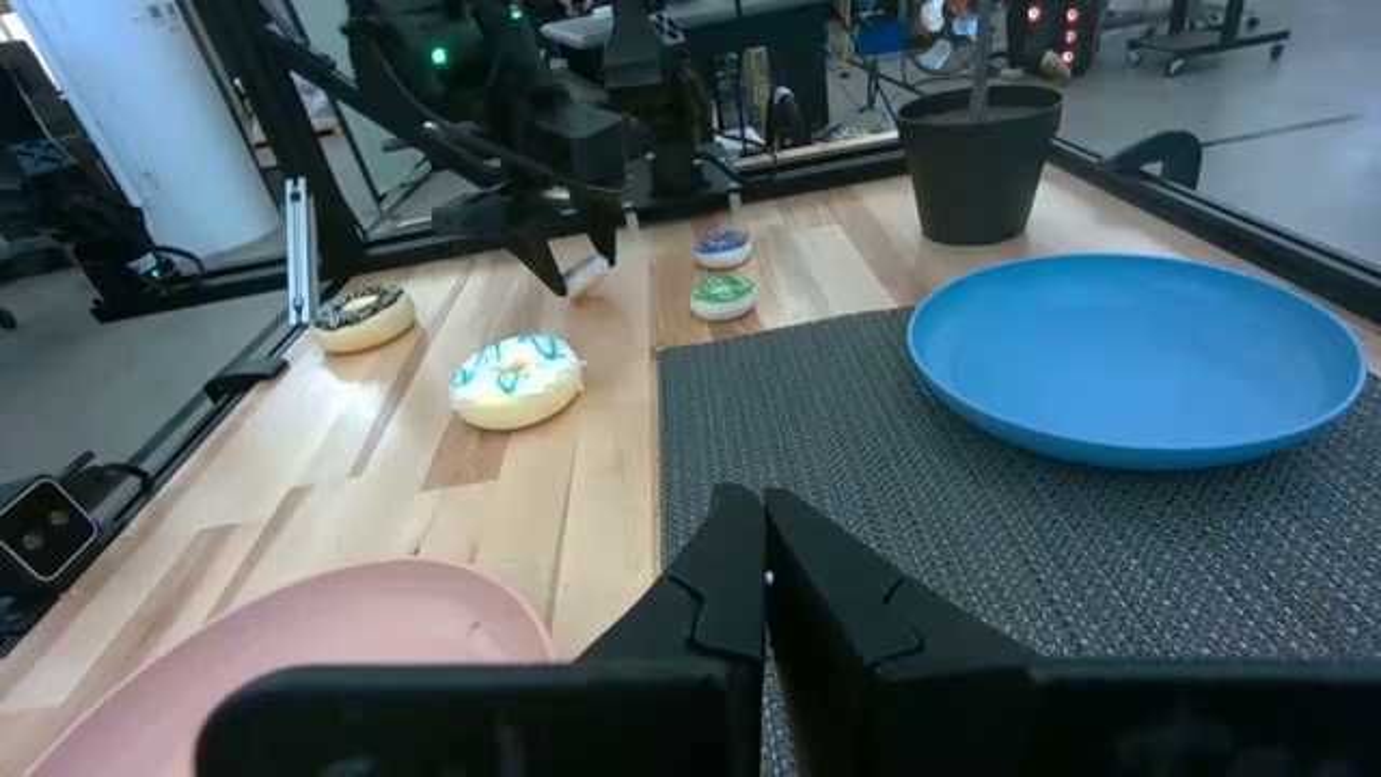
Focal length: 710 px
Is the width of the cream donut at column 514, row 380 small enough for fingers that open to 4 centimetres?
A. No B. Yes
A
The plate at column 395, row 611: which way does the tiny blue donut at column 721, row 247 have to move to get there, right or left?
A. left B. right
A
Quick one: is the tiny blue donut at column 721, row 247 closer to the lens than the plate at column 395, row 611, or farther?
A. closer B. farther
B
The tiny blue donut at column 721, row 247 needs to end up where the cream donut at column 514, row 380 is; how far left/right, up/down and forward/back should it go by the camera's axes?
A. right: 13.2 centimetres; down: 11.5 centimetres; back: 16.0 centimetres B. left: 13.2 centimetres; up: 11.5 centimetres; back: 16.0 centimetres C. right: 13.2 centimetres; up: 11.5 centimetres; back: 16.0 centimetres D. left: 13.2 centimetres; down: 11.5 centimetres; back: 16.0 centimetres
D
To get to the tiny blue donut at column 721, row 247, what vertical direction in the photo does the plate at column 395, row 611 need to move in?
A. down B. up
B
